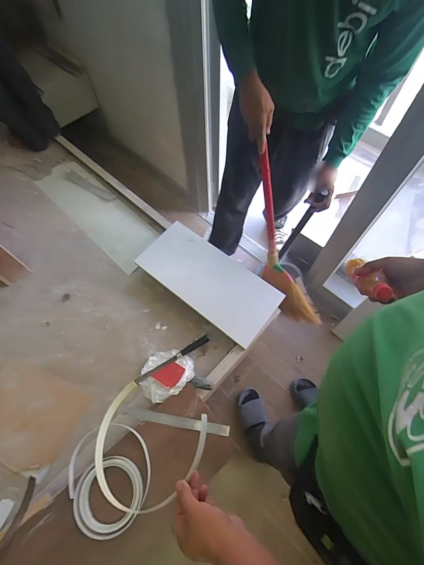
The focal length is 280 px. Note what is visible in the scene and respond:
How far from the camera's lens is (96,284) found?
3.682 feet

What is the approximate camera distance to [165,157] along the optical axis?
5.276 ft

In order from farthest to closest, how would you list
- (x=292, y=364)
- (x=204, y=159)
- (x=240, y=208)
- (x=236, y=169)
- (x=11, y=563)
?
(x=204, y=159) → (x=292, y=364) → (x=240, y=208) → (x=236, y=169) → (x=11, y=563)

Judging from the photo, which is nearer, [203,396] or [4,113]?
[203,396]

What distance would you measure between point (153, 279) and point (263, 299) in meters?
0.435

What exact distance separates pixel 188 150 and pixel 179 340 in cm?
99.7

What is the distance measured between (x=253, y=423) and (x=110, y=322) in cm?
69.8

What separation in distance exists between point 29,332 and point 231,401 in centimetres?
86.1

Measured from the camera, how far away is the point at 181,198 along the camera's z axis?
5.844 ft

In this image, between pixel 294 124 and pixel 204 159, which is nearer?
pixel 294 124

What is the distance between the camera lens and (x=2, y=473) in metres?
0.829

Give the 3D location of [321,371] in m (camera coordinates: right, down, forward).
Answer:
(0.509, 0.411, 1.289)

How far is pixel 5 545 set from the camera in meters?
0.693

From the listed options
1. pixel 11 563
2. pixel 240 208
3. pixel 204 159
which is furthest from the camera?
pixel 204 159

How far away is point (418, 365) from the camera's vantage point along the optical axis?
0.727ft

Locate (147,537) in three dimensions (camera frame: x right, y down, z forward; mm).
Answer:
(-173, 682, 744)

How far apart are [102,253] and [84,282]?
149 millimetres

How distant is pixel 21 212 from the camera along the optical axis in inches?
51.09

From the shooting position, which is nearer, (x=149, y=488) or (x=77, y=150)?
(x=149, y=488)

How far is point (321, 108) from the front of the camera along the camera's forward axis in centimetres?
87.1

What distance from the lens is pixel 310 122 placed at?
909 millimetres

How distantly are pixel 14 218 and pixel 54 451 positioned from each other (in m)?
1.015

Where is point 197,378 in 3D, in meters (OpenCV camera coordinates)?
(-0.046, 0.310, 0.898)
